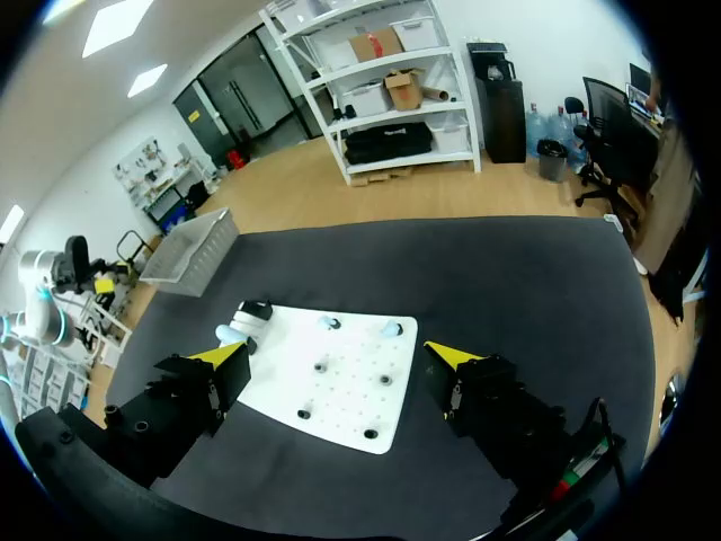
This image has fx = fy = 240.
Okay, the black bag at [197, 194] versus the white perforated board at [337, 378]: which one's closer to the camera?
the white perforated board
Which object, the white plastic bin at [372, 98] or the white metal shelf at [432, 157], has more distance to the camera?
the white metal shelf
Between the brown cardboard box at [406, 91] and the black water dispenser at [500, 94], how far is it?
71.2 cm
